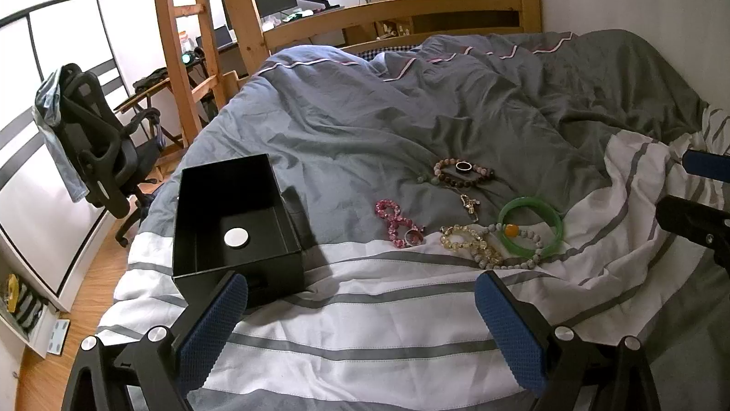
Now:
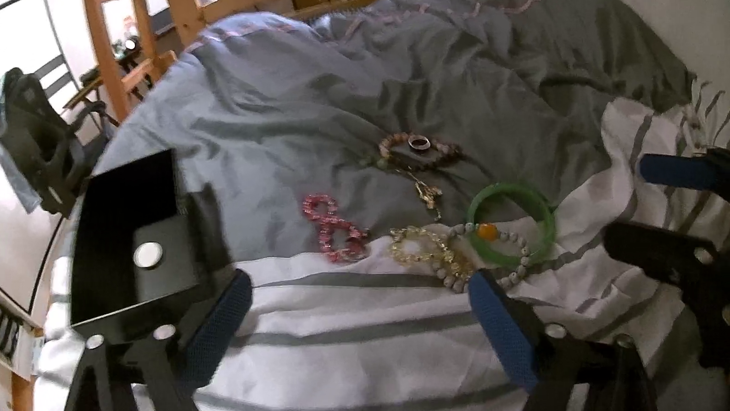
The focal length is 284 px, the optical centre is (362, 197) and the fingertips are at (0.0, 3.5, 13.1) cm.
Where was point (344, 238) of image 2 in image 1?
[406, 231]
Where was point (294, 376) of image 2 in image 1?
[365, 325]
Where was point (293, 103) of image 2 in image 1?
[363, 129]
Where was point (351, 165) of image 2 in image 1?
[411, 180]
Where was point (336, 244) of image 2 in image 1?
[400, 235]
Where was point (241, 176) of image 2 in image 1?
[321, 183]
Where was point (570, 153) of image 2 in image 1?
[577, 175]
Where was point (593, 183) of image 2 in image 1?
[593, 197]
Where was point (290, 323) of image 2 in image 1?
[365, 286]
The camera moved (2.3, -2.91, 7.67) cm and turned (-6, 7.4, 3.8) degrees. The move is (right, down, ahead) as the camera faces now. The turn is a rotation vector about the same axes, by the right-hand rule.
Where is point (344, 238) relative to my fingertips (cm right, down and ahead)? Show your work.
Match in image 1: (406, 231)
Lens distortion: small
Corrected for the turn = (406, 231) rotated by (6, -7.4, -3.8) degrees = (370, 199)
Parallax in y = 199 − 238 = -39 px
Pixels from centre = 199 − 197 = 2 px
Depth = (focal length × move down − pixels from centre × move ahead) / parallax = (284 × (-2.91) − 2 × 7.67) / (-39) = (-826.44 − 15.34) / (-39) = -841.78 / (-39) = 21.6 cm
Right of the camera = (x − centre x) × depth / focal length = (344 − 362) × 21.6 / 284 = -1.4 cm
Down from the camera = (y − centre y) × depth / focal length = (238 − 197) × 21.6 / 284 = 3.1 cm
Offset = (right, down, depth) − fingertips = (-1.4, 3.1, 21.6) − (0.0, 3.5, 13.1) = (-1.4, -0.4, 8.5) cm
Between the fingers? no
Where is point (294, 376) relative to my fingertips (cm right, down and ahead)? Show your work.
Match in image 1: (365, 325)
Lens distortion: too large to triangulate
Depth by eye ≈ 14.7 cm
Right of the camera ≈ -4.2 cm
Down from the camera ≈ 11.1 cm
Offset = (right, down, depth) − fingertips = (-4.2, 11.1, 14.7) − (0.0, 3.5, 13.1) = (-4.2, 7.6, 1.6) cm
Between the fingers? no
